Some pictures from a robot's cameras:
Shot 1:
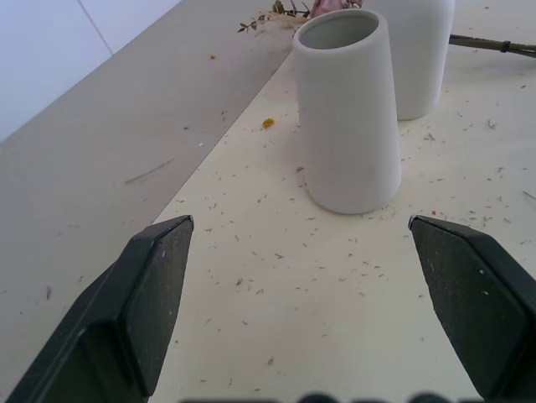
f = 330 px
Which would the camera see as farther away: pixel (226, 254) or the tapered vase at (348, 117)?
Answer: pixel (226, 254)
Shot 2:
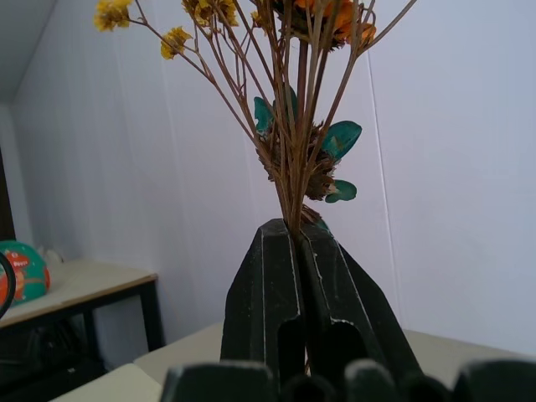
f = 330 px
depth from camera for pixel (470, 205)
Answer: approximately 545mm
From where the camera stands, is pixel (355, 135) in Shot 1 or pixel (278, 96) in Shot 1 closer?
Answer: pixel (355, 135) in Shot 1
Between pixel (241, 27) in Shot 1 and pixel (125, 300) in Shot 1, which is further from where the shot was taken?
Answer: pixel (241, 27) in Shot 1
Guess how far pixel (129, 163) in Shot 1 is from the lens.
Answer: approximately 398mm
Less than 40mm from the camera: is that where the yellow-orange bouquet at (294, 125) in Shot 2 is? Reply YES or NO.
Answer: NO
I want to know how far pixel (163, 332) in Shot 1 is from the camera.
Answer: approximately 76mm
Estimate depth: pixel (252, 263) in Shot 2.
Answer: approximately 71mm
